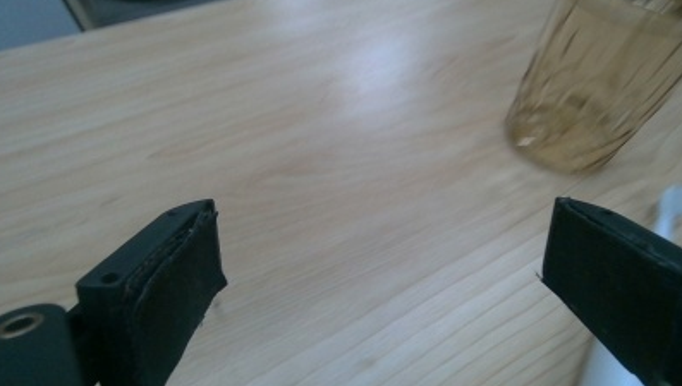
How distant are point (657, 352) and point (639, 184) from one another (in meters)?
0.217

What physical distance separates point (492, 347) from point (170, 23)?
1.203ft

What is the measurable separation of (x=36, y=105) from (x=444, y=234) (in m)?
0.305

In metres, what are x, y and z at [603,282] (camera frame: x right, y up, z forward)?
(0.055, -0.019, 0.077)

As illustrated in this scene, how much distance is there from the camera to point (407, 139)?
25.6 cm

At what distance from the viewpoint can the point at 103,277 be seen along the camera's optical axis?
0.060m

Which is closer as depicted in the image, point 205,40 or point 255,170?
point 255,170

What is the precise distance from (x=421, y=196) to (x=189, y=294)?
0.564 ft

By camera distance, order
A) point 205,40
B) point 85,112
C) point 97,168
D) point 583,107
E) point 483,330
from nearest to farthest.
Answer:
point 483,330 < point 583,107 < point 97,168 < point 85,112 < point 205,40

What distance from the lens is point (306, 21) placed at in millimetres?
347

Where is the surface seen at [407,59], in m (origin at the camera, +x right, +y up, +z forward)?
(0.057, 0.113, 0.313)

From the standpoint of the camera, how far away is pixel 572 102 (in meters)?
0.205

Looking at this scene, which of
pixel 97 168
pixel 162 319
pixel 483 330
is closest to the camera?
pixel 162 319

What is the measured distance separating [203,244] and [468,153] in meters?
0.206

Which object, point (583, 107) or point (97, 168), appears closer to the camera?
point (583, 107)

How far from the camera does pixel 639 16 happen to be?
0.561ft

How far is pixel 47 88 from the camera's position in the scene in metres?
0.286

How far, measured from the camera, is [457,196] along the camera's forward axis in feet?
0.747

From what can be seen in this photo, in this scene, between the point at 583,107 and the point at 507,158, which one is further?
the point at 507,158

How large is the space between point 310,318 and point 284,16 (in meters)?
0.289

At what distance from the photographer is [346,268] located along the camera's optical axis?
0.199 meters

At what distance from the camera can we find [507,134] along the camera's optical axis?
0.852 ft

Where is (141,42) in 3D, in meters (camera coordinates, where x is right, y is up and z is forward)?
(-0.176, 0.133, 0.325)
